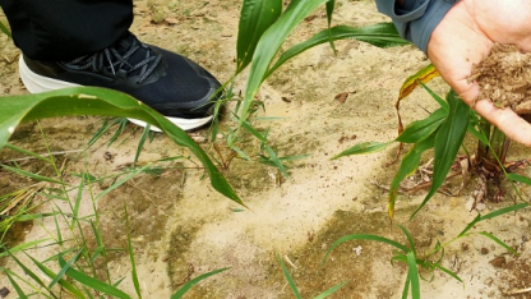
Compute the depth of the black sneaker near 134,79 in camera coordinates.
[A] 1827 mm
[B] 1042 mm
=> B
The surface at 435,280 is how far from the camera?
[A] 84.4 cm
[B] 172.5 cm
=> A
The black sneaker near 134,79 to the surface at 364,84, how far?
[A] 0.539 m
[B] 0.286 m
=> B
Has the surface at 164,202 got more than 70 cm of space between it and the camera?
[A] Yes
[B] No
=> A
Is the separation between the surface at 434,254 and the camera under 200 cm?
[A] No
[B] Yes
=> B
